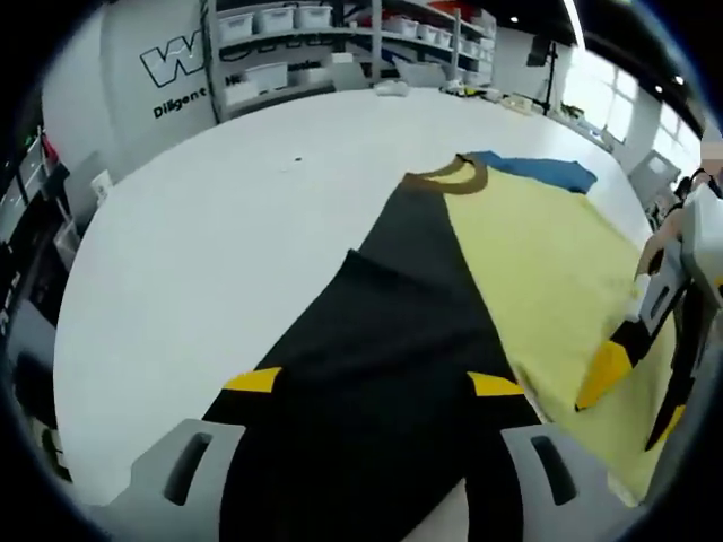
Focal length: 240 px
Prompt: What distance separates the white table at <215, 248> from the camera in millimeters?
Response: 188

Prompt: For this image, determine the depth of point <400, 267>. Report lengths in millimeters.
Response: 169

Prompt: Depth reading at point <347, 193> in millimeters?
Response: 236

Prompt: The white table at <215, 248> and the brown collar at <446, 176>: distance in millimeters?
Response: 260

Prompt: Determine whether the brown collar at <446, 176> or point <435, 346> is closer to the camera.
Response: point <435, 346>

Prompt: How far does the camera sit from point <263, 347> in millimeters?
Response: 132

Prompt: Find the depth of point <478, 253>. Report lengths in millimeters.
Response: 177

